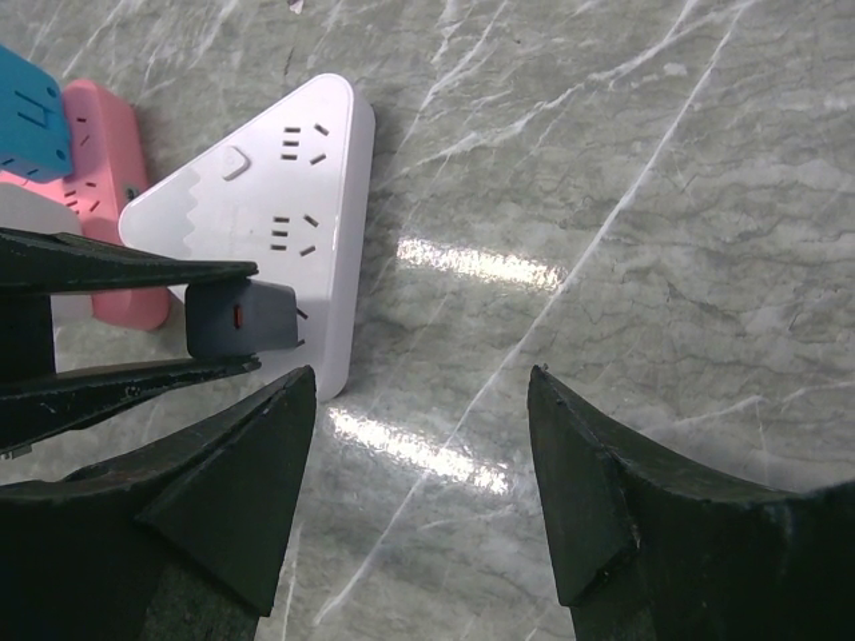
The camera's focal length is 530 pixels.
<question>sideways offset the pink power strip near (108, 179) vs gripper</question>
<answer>Estimate: 18.0 centimeters to the left.</answer>
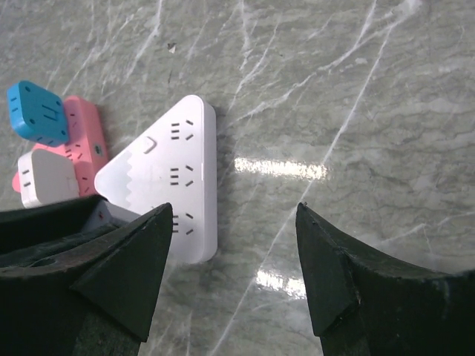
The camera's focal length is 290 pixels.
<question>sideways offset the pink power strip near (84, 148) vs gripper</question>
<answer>Estimate: 17.3 centimeters to the left.</answer>
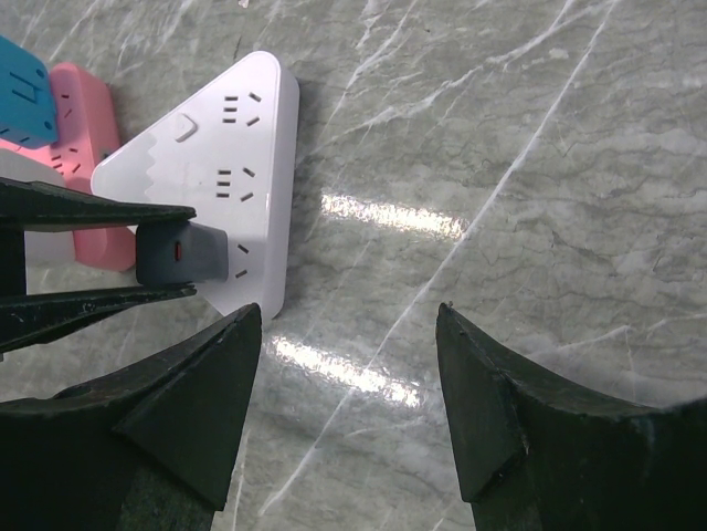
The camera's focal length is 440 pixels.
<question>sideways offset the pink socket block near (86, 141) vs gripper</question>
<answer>Estimate: 18.2 centimeters to the left.</answer>
